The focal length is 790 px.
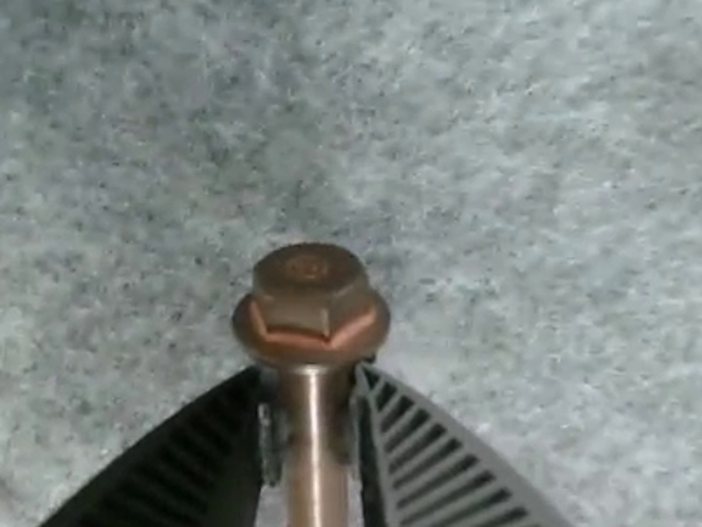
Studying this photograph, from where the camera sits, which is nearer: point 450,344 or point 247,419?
point 247,419

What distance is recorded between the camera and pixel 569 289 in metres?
0.15

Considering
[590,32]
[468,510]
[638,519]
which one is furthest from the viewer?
[638,519]

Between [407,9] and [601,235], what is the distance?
54 mm

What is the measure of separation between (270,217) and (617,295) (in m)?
0.07

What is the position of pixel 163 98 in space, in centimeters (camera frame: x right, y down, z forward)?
(-3.5, -3.1, 14.8)

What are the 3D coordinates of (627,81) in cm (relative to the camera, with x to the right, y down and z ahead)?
(4.8, -3.2, 13.9)

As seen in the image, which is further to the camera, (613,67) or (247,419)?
(613,67)

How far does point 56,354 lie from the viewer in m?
0.17

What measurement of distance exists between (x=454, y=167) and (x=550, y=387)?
4.8cm

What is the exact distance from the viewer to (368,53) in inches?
5.59

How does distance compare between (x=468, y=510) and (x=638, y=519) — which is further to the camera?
(x=638, y=519)

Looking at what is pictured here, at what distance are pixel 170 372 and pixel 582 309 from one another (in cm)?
8.4

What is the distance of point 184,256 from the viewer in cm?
15.7

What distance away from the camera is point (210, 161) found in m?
0.15

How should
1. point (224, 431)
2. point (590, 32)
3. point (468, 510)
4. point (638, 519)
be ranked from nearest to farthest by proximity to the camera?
point (468, 510) < point (224, 431) < point (590, 32) < point (638, 519)

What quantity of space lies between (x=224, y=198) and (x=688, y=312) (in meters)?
0.09

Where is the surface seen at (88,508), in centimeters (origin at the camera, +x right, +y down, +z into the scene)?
(-3.1, 2.9, 9.1)

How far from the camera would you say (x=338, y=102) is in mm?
145

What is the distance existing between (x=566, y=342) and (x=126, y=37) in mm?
101

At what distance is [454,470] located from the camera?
9.8cm

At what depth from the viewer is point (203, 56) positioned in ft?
0.47

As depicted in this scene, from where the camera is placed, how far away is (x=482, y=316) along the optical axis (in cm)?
15.5
